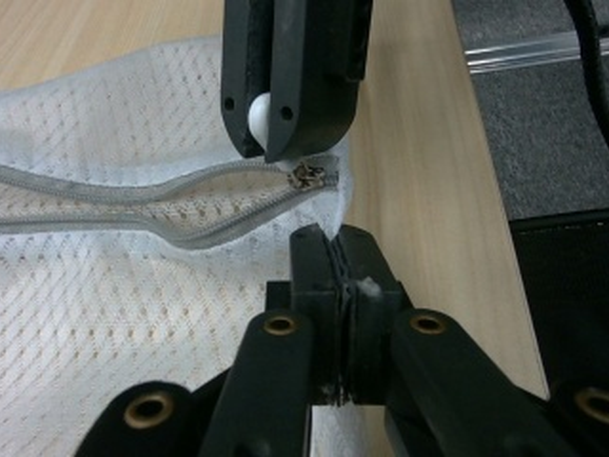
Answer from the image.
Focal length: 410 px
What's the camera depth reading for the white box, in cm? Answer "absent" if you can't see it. absent
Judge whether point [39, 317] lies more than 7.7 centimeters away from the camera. yes
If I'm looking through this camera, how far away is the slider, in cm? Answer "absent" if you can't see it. ~13 centimeters
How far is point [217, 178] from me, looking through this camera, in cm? ~15 centimeters
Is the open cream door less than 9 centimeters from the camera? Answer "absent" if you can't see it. absent
